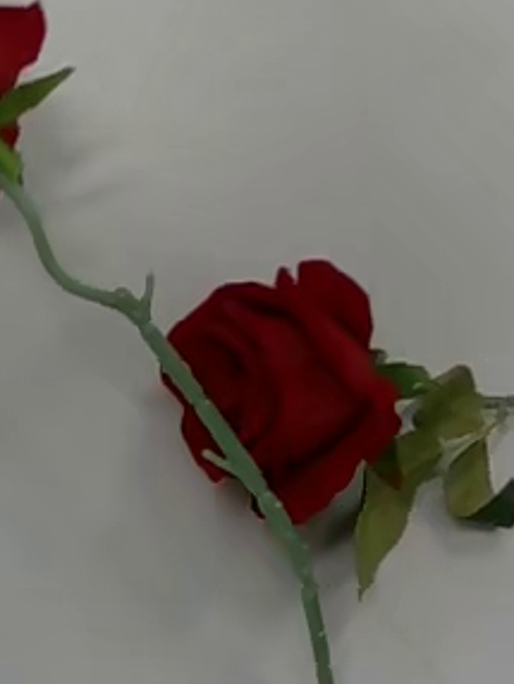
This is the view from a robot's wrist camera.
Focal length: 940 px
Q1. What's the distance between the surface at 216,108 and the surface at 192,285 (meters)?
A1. 0.092m

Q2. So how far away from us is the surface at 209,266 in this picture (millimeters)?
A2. 383mm

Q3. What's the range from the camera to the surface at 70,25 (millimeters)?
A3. 404mm

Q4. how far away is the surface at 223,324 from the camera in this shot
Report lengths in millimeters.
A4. 318mm

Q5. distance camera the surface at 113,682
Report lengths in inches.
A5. 12.0in

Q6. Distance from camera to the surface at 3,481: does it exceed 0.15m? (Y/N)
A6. Y

